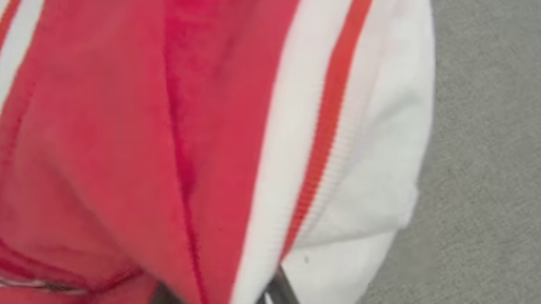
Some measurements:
<question>Checking: how far is the spot at (324, 238) from my camera right now, in centimetres? A rough figure will do. Just the number.</question>
<answer>11</answer>
<question>From this vantage point, how far off is the spot at (487, 95), in centimetres? A rough figure will do. Just the number.</question>
<answer>28</answer>
<question>Between the spot at (487, 95) and the spot at (507, 59), how far is it, in centimetres? A rough figure will do. Just the number.</question>
<answer>3</answer>
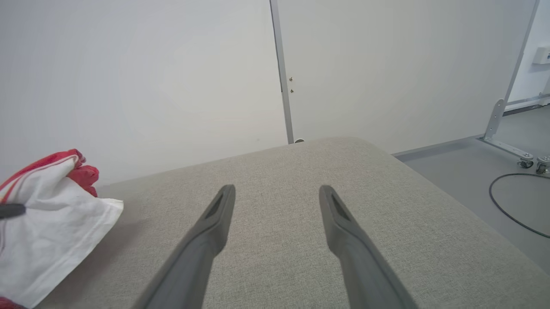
<question>Checking: how far is the spot at (451, 136) from my camera right now, in centimetres? A rough figure will do. Just the number.</question>
<answer>92</answer>
<question>From this vantage point, how far off is the spot at (320, 125), in centimetres? A rough figure will do. Just the number.</question>
<answer>77</answer>
<question>Between the spot at (256, 230) and the spot at (183, 107), how far is it, in centimetres? A rough figure will do. Just the number.</question>
<answer>47</answer>
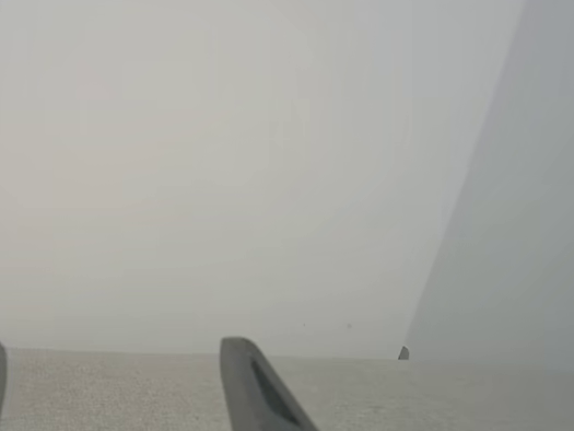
<question>Checking: how far is the spot at (182, 402) from my camera right now, in centimetres? A rough figure will do. Just the number.</question>
<answer>35</answer>
<question>From this vantage point, how far off is the spot at (445, 382), in centimetres? A rough figure will do. Just the number.</question>
<answer>45</answer>
<question>Between the spot at (353, 421) and the spot at (445, 382), how far is it, in centimetres? A rough figure will do. Just the number.</question>
<answer>11</answer>
